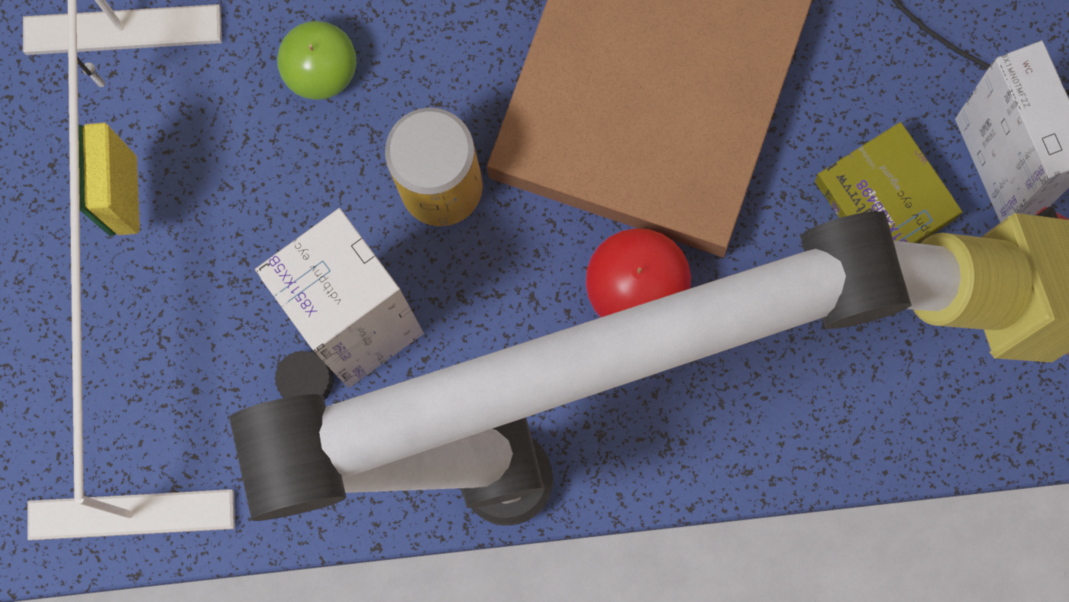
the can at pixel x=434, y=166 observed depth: 1.49 meters.
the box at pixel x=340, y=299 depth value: 1.40 meters.
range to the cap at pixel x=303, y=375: 1.57 meters.
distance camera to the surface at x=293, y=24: 1.64 meters.
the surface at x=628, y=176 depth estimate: 1.57 meters.
